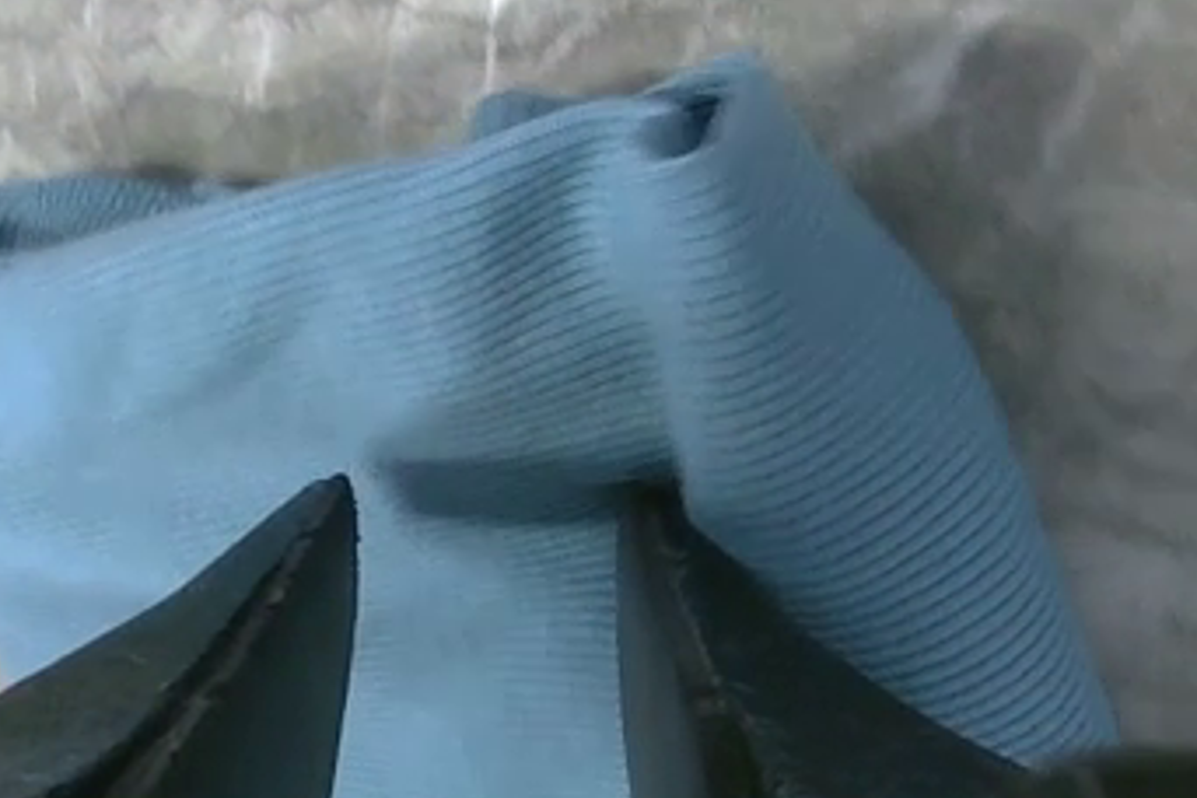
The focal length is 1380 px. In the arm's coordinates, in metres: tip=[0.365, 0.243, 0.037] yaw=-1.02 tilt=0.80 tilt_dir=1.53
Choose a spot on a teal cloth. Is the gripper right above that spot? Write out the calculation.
Teal cloth: at (530, 320)
Where the gripper would land: (520, 487)
Gap right in the image ≈ 0.005 m
Gap up in the image ≈ 0.024 m
Image right, in the arm's axes = (cos(yaw), sin(yaw)) = (cos(-1.02), sin(-1.02)) = (0.523, -0.852)
Image up, in the arm's axes = (-sin(yaw), cos(yaw)) = (0.852, 0.523)
Move = gap right × image right + gap up × image up = 0.005 × (0.523, -0.852) + 0.024 × (0.852, 0.523) = (0.023, 0.008) m
Goal = tip + move = (0.365, 0.243) + (0.023, 0.008) = (0.388, 0.251) m
Length of the move = √(0.023² + 0.008²) = 0.024 m
Lined up (within 0.02 m)? 0.024 ≥ 0.02, so no
